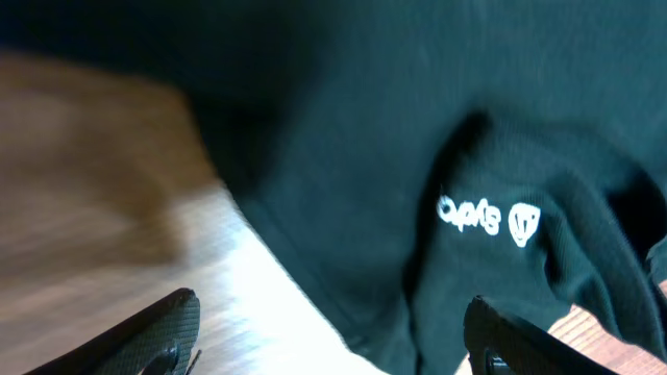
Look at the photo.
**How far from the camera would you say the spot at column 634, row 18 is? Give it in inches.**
5.2 in

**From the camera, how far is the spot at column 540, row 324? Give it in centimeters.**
16.2 cm

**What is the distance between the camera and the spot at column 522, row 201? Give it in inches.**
5.3 in

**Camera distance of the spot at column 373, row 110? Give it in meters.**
0.110 m

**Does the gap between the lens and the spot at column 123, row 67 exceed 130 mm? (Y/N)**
N

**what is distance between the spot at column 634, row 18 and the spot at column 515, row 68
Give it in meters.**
0.056 m

